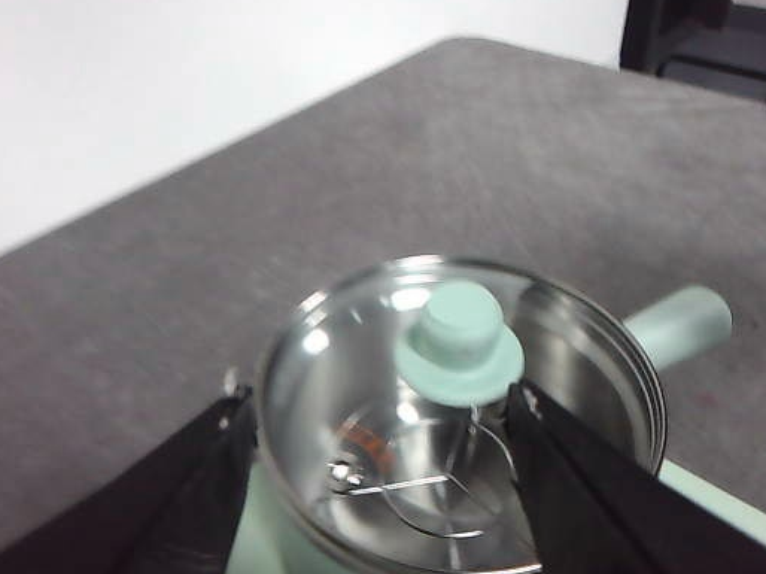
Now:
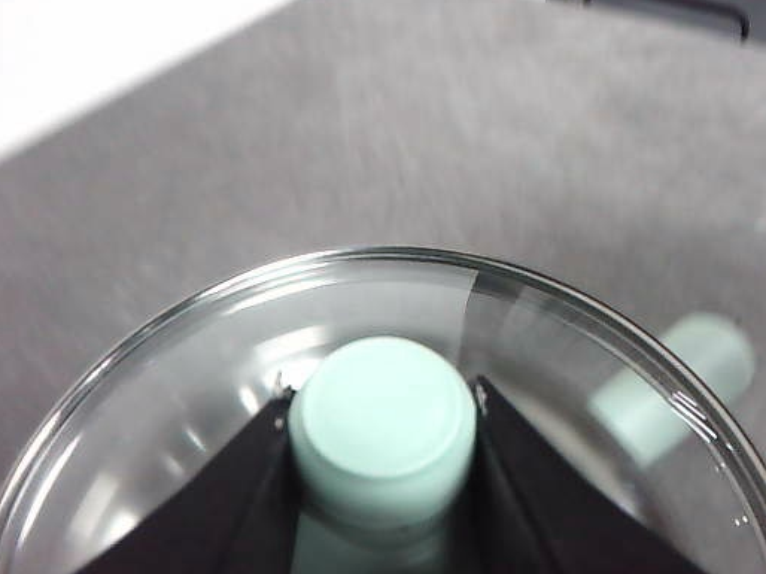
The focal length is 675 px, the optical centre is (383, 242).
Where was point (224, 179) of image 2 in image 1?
[335, 199]
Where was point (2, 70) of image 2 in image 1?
[172, 109]
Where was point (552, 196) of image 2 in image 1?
[604, 223]
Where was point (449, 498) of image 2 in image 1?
moved
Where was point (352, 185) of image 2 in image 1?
[437, 208]
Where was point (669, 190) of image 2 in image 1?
[707, 223]
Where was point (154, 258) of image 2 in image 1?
[281, 253]
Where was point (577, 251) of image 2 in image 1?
[622, 265]
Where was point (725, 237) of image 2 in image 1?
[751, 262]
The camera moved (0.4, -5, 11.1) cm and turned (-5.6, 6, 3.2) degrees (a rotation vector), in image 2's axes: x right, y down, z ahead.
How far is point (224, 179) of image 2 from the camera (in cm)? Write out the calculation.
Match in image 1: (335, 199)
Lens distortion: small
Corrected for the turn = (335, 199) rotated by (5.6, -6, -3.2) degrees = (258, 136)
Shift in y = 136 - 179 = -43 px
Pixels from centre = 136 - 242 = -106 px
Depth = (focal length * move down - pixels from centre * move ahead) / shift = (675 * (-5) - (-106) * 11.1) / (-43) = (-3375 - (-1176.6)) / (-43) = -2198.4 / (-43) = 51.1 cm
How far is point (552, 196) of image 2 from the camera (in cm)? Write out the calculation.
Match in image 1: (604, 223)
Lens distortion: small
Corrected for the turn = (604, 223) rotated by (5.6, -6, -3.2) degrees = (526, 148)
Shift in y = 148 - 196 = -48 px
Pixels from centre = 148 - 242 = -94 px
Depth = (focal length * move down - pixels from centre * move ahead) / shift = (675 * (-5) - (-94) * 11.1) / (-48) = (-3375 - (-1043.4)) / (-48) = -2331.6 / (-48) = 48.6 cm
